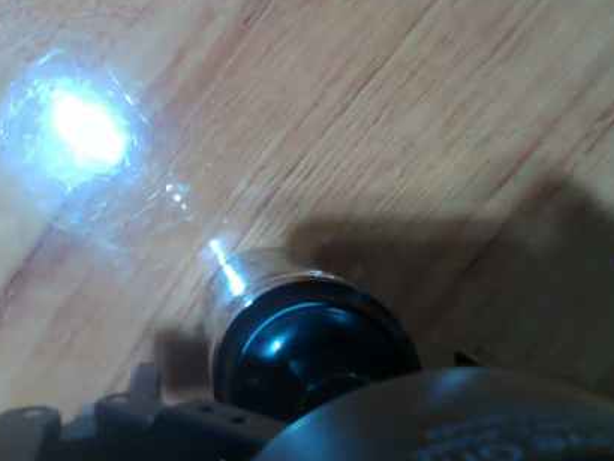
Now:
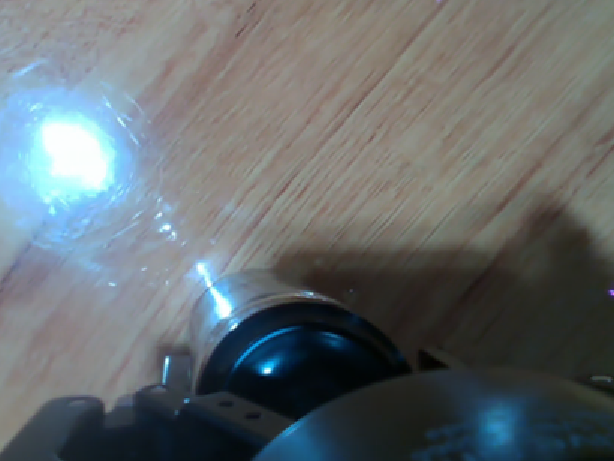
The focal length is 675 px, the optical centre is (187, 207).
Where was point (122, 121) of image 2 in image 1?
[135, 107]
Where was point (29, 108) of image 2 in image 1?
[47, 96]
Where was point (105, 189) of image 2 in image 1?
[121, 172]
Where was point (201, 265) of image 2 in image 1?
[214, 243]
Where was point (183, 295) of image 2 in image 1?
[197, 273]
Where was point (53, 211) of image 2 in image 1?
[71, 194]
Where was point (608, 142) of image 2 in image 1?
[607, 120]
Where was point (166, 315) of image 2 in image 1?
[182, 291]
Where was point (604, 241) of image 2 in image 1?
[602, 215]
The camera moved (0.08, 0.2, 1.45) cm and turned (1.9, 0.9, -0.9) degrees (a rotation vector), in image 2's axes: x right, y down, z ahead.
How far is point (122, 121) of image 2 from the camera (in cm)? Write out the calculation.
In image 1: (135, 107)
Lens distortion: small
Without the rotation = (135, 107) rotated by (-1.9, -0.9, 0.9) degrees = (126, 129)
Shift in y = 129 - 121 = 8 px, too small to triangulate
Depth ≈ 30.2 cm
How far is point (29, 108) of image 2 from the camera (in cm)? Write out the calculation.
In image 1: (47, 96)
Lens distortion: small
Without the rotation = (47, 96) rotated by (-1.9, -0.9, 0.9) degrees = (38, 116)
Shift in x = 38 - 29 = 9 px, too small to triangulate
Depth ≈ 30.1 cm
